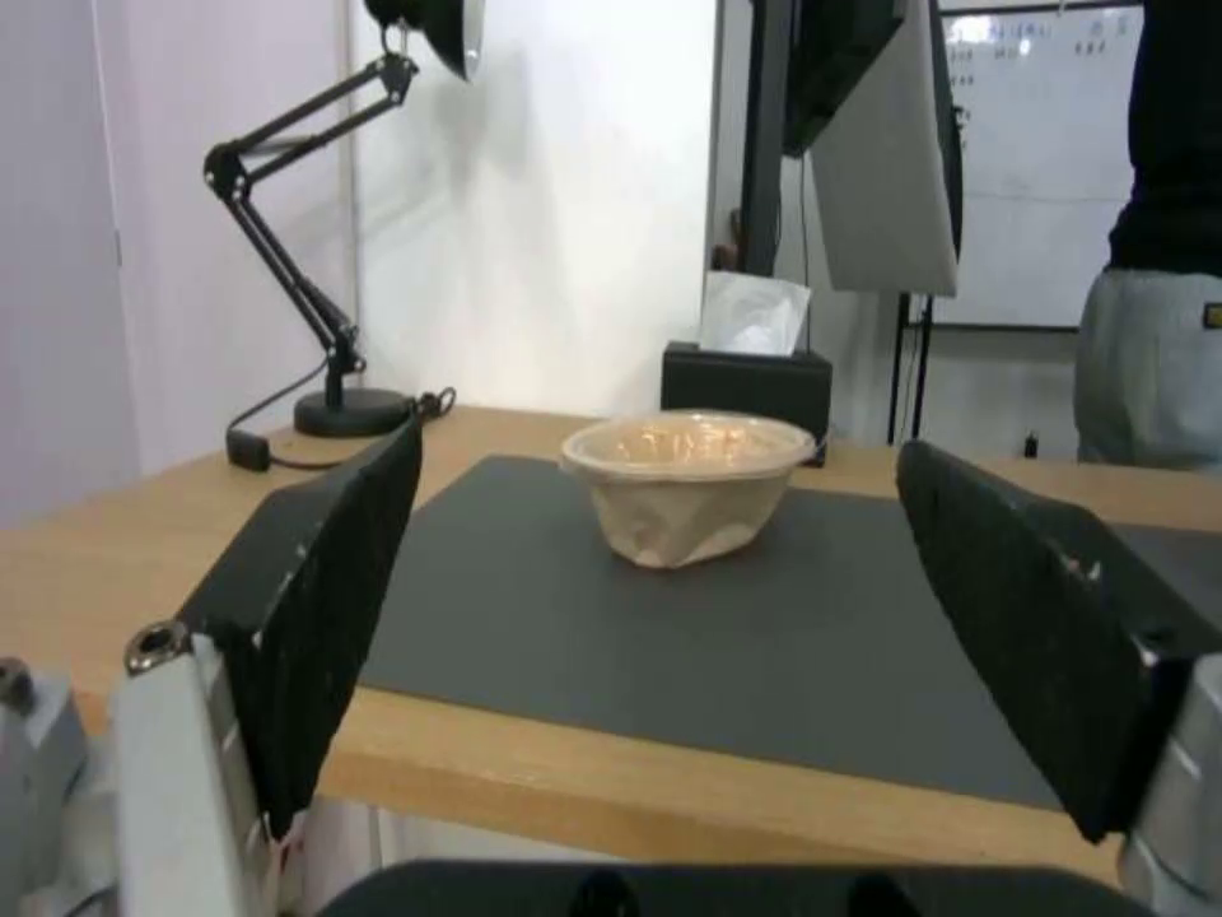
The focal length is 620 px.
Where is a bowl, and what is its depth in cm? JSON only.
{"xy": [685, 485], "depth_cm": 42.1}
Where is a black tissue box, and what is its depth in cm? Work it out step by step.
Pixel: (787, 390)
Edges: (661, 396), (828, 410)
Apparent span = √((828 - 661)² + (410 - 396)²) = 168 px
True span ≈ 19.5 cm
Depth = focal length × true span / apparent span = 620 × 19.5 / 168 = 72.0 cm
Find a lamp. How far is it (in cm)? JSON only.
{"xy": [337, 412], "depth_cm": 75.7}
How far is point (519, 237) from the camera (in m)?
0.91
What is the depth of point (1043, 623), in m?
0.09
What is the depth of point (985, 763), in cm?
30.2
